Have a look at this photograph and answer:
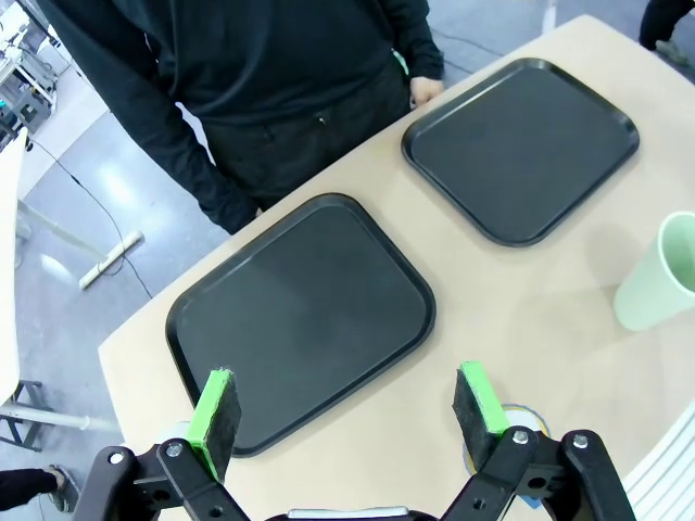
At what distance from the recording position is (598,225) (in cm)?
45.5

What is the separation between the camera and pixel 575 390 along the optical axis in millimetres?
387

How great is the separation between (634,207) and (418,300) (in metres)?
0.344

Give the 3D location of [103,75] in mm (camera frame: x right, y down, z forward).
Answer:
(-318, -250, 401)

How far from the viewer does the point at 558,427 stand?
37.6 cm

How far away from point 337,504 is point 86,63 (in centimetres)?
63.4

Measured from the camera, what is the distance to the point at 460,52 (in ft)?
5.953

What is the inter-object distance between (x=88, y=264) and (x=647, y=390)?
246.6 cm

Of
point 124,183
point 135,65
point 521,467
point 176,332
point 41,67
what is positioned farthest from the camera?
point 41,67

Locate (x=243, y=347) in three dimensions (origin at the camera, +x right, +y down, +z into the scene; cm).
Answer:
(-13.9, 10.9, 51.0)

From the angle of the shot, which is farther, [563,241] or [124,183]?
[124,183]

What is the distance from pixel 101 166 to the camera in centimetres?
229.2

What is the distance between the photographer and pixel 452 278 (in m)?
0.481

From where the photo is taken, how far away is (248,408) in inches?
18.69

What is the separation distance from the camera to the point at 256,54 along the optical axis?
428mm

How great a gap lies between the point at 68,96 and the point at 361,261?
12.705ft

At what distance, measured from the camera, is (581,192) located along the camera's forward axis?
475mm

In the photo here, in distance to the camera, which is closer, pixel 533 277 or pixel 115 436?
pixel 533 277

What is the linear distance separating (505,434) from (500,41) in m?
2.269

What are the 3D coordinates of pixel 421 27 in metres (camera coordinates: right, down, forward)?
(0.126, -0.402, 0.569)

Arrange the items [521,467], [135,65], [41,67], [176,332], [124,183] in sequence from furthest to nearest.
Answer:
[41,67] > [124,183] > [176,332] > [135,65] > [521,467]

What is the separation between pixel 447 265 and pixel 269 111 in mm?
321

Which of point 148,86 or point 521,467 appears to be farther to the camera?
point 148,86
